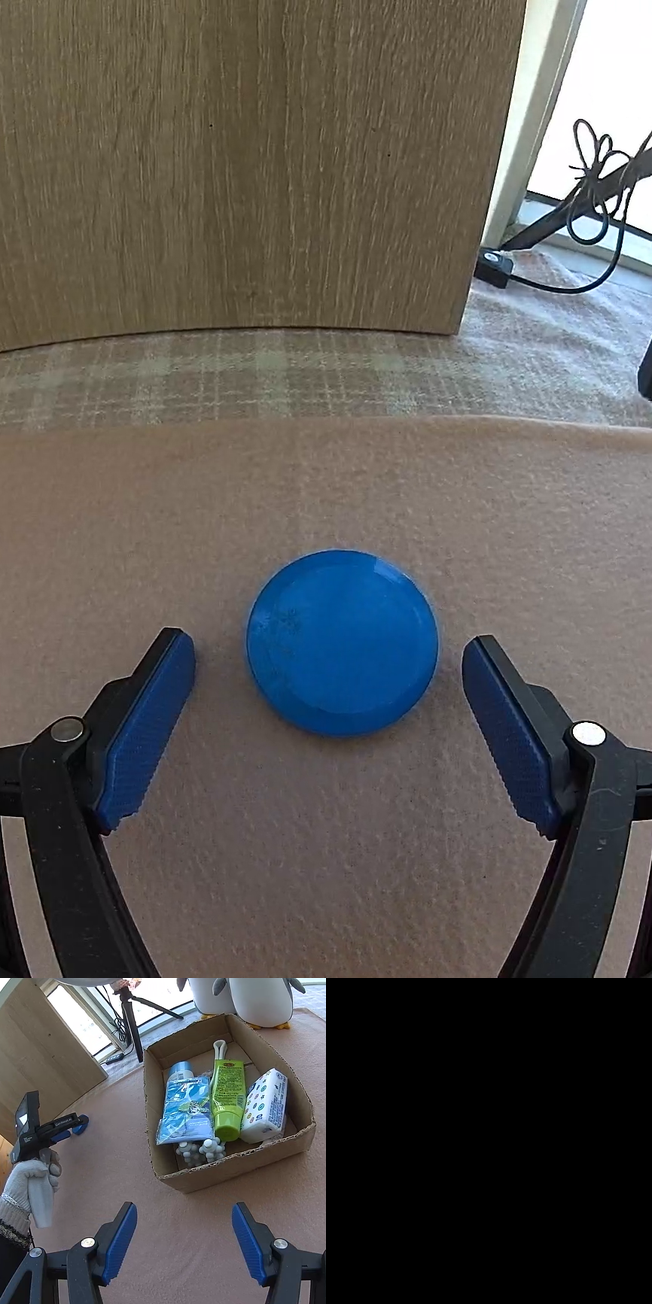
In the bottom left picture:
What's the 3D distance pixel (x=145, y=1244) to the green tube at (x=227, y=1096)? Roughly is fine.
Approximately 209 mm
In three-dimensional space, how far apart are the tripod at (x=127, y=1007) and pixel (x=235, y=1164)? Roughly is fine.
Approximately 419 mm
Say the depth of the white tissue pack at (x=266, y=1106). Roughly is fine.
Approximately 155 mm
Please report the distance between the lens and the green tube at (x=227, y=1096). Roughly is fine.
Approximately 213 mm
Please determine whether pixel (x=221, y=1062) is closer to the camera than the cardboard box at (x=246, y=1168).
Nope
